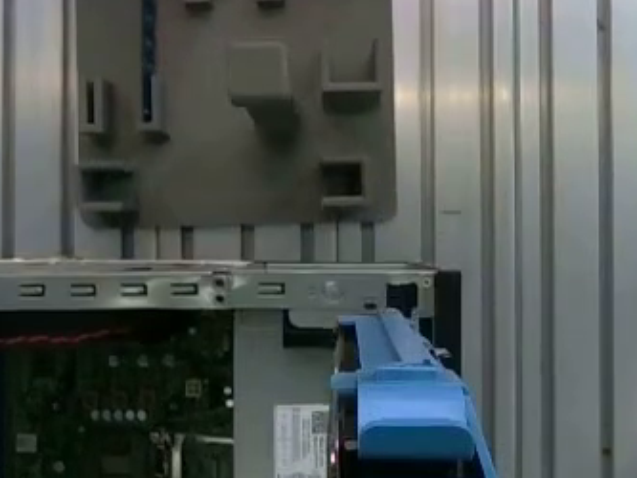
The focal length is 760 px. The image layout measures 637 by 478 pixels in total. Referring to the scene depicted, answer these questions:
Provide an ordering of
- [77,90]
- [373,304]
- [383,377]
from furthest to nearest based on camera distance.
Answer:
1. [77,90]
2. [373,304]
3. [383,377]

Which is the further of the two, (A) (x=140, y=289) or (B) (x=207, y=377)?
(B) (x=207, y=377)

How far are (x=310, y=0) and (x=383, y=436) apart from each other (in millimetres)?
430

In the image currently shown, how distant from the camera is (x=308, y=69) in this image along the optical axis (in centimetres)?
49.9

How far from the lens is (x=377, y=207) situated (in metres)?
0.501

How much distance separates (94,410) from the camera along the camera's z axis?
1.591ft

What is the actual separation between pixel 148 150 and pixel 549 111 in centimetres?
26.9

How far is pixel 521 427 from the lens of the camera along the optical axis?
50.3cm

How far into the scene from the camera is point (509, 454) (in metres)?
0.503

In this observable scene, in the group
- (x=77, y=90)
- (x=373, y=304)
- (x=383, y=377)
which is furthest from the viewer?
(x=77, y=90)

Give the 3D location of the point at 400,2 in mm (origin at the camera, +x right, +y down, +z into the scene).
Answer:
(56, -159, 506)

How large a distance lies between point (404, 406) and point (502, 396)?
409mm

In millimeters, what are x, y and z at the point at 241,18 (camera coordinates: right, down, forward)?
(-50, -145, 500)

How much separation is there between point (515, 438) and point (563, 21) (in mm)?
282

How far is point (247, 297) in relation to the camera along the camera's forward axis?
334mm

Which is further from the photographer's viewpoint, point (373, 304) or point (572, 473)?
point (572, 473)

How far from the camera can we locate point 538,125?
19.80 inches

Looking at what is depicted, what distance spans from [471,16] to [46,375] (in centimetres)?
36.4

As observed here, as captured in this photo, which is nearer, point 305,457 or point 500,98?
point 305,457

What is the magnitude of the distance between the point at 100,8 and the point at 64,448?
28.7 centimetres

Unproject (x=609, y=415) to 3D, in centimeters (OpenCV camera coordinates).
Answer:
(19.5, 11.9, 50.1)

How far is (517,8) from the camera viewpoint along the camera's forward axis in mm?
505

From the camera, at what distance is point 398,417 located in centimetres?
11.3
